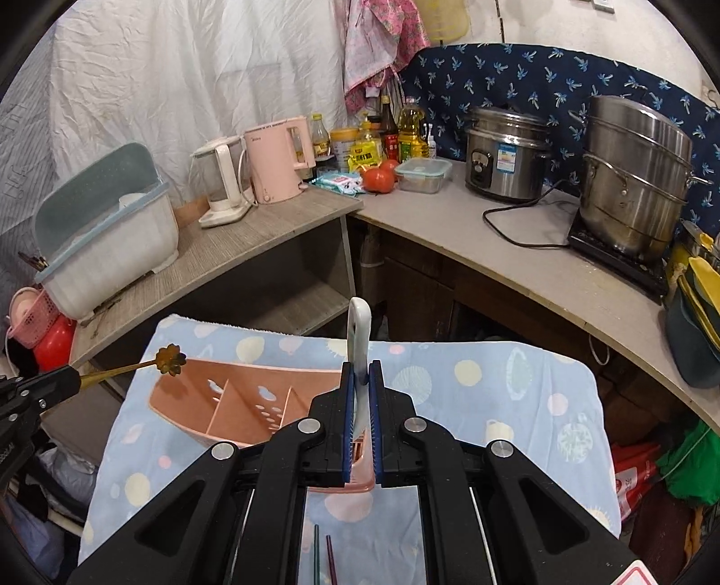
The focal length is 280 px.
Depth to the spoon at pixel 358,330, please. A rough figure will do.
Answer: 0.11 meters
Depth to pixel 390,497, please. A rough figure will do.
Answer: 0.23 meters
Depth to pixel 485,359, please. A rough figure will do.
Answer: 0.33 meters
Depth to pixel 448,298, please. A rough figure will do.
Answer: 0.76 meters
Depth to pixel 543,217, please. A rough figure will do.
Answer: 0.61 meters
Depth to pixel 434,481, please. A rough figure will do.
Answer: 0.05 meters
